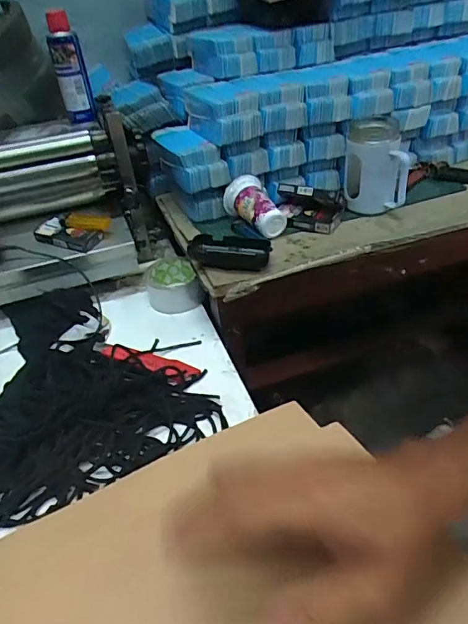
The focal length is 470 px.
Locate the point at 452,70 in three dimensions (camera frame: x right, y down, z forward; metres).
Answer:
(0.361, -0.398, 0.769)

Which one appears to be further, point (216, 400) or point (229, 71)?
point (229, 71)

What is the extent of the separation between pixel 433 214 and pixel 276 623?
61.6 cm

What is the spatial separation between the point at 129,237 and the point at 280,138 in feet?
0.93

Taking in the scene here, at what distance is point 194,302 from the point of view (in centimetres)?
70.9

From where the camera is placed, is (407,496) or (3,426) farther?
(3,426)

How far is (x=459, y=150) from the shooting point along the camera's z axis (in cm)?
84.9

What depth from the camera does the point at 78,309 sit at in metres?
0.68

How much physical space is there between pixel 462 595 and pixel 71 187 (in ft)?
2.35

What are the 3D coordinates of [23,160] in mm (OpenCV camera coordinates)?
(-312, -224, 691)

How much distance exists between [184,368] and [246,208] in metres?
0.26

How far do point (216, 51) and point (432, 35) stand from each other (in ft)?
1.35

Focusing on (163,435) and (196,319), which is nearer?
(163,435)

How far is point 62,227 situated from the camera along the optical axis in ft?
2.35

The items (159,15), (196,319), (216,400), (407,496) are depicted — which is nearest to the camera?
(407,496)

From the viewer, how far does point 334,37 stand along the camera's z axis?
0.84 metres

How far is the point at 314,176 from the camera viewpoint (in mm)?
794

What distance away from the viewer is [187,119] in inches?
31.21

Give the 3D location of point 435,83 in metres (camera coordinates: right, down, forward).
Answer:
(0.331, -0.376, 0.766)

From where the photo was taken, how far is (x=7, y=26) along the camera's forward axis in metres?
0.80

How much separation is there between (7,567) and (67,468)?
6.65 inches

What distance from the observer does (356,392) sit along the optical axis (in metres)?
1.28

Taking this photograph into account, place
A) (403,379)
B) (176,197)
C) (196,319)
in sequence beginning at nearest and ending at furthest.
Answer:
(196,319) → (176,197) → (403,379)
